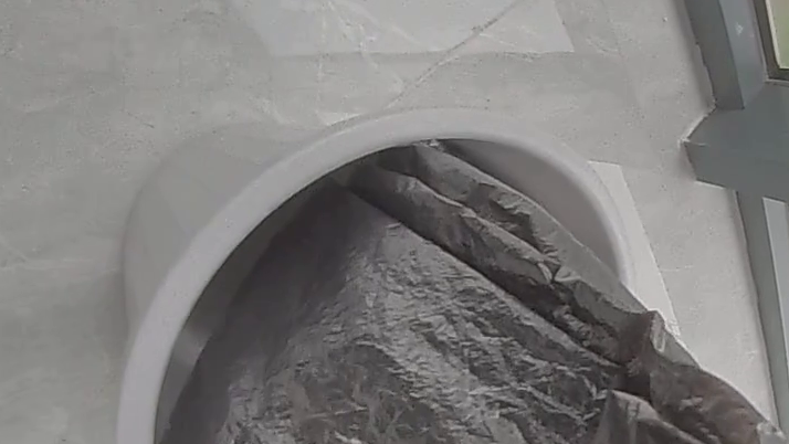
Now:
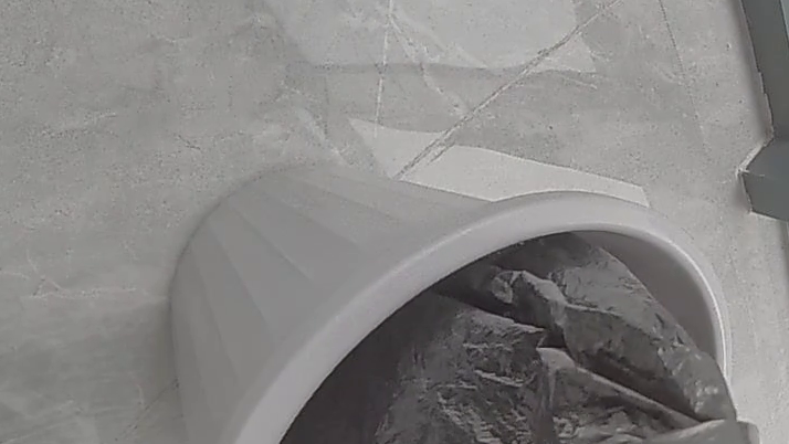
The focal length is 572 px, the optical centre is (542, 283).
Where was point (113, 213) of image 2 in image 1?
[75, 188]
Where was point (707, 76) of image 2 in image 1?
[644, 49]
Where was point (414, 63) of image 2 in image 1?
[353, 42]
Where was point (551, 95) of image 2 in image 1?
[487, 69]
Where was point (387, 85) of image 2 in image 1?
[327, 63]
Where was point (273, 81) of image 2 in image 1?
[220, 61]
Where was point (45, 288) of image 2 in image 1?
[14, 260]
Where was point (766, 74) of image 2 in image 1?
[704, 46]
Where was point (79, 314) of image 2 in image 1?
[45, 283]
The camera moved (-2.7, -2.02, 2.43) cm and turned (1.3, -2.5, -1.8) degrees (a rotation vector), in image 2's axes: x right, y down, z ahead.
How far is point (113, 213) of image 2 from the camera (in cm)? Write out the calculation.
Match in image 1: (75, 188)
Lens distortion: too large to triangulate
Depth by eye ≈ 27.0 cm
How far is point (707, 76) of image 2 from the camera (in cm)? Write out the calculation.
Match in image 1: (644, 49)
Lens distortion: too large to triangulate
Depth by eye ≈ 55.5 cm
